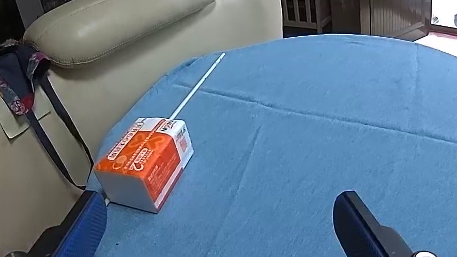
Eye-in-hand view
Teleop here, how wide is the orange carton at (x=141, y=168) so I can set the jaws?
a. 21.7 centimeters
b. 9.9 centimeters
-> b
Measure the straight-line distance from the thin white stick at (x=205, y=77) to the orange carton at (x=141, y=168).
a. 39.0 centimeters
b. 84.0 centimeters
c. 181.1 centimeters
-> a
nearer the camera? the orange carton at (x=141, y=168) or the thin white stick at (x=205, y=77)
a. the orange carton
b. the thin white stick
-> a
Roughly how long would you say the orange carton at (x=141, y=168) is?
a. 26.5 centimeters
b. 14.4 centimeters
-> b
